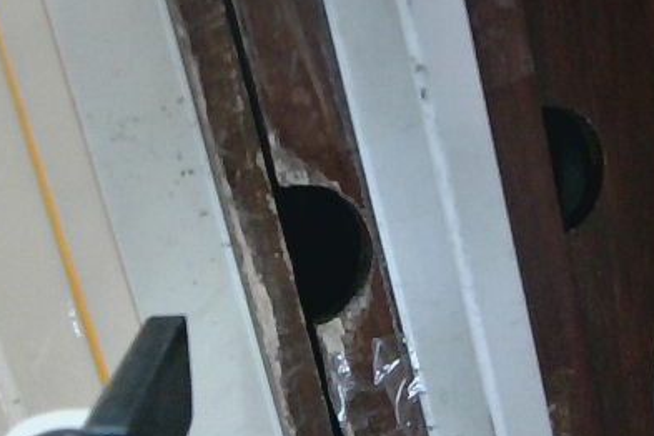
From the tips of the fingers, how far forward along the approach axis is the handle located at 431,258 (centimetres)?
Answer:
4.3 cm in the pointing direction.
